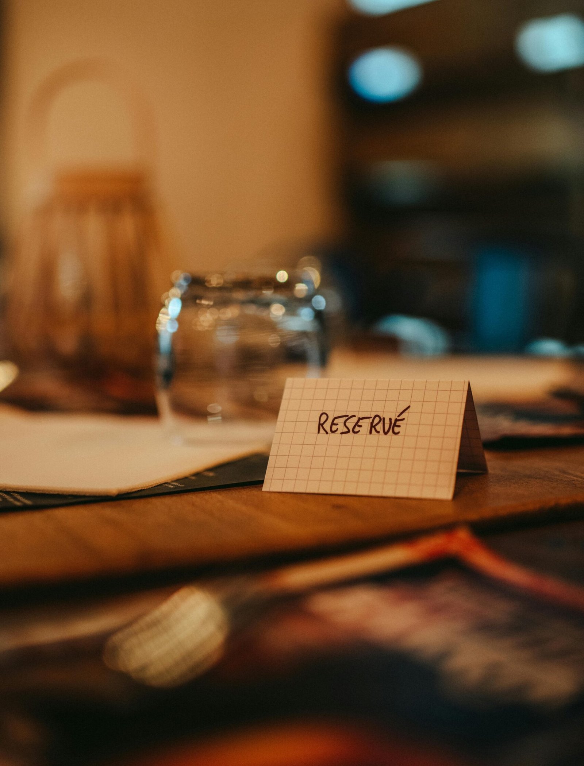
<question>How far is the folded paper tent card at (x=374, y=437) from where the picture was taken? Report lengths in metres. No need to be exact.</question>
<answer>0.42</answer>
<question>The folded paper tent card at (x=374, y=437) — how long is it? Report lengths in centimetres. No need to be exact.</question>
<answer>7</answer>
